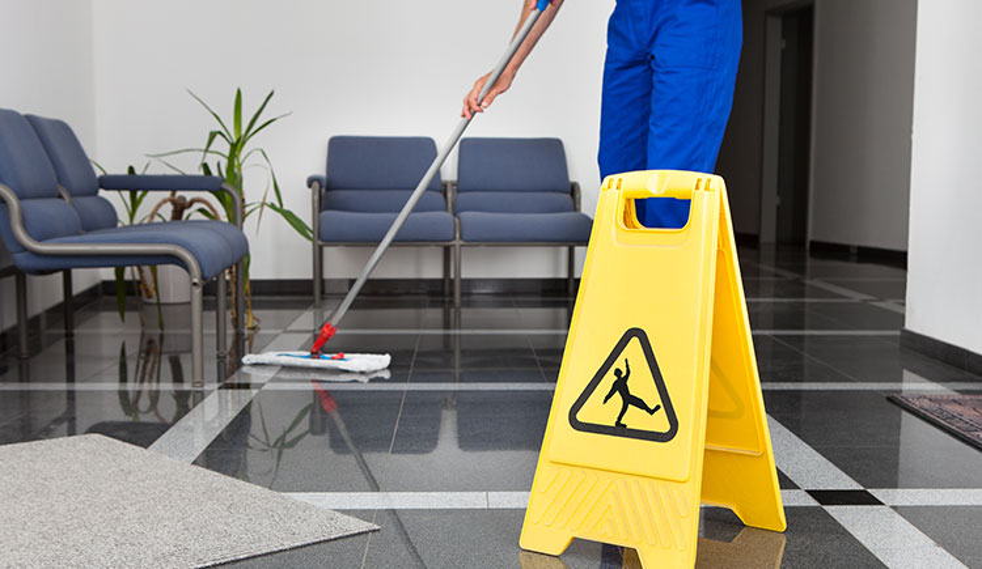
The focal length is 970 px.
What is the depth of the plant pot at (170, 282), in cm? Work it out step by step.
Opposite edges: (170, 264), (170, 304)
True span ≈ 18.7 cm
Apparent span = 304 − 264 = 40 px
Depth = focal length × true span ÷ apparent span = 970 × 18.7 ÷ 40 = 453.5 cm
